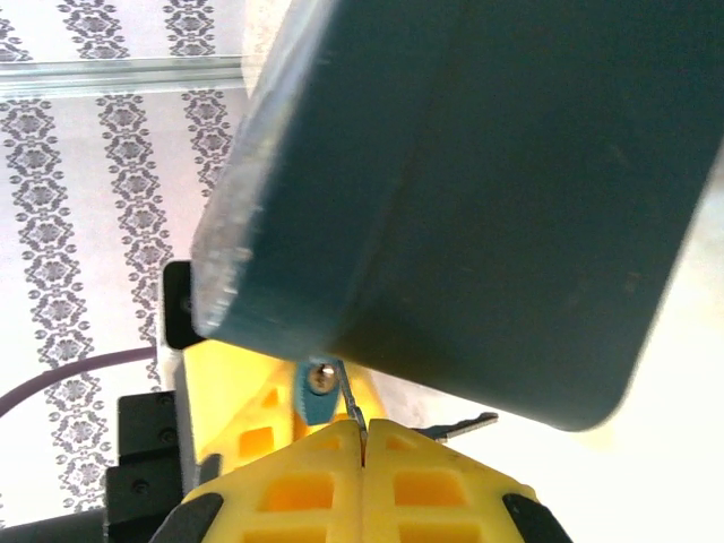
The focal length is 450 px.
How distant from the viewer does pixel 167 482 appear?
0.156 m

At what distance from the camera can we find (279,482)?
7.1 cm

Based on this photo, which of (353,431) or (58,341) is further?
(58,341)

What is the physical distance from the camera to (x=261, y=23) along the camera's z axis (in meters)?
0.542

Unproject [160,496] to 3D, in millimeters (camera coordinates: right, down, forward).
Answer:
(-70, 76, 153)

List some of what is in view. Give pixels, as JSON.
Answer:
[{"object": "key", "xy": [353, 411]}]

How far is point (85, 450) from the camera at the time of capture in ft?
2.066

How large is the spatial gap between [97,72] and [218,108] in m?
0.190

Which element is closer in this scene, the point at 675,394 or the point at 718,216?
the point at 718,216

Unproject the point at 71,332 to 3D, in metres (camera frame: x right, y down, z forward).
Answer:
(-0.429, 0.082, 0.651)

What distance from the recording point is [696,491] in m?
0.136

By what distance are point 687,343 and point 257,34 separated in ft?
1.980

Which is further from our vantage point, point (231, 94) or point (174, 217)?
point (231, 94)

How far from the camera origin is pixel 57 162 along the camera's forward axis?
0.687 metres

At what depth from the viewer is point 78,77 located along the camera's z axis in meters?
0.701

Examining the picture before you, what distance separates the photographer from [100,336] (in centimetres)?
66.1

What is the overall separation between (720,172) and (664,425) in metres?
0.080

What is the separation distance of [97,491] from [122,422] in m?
0.600
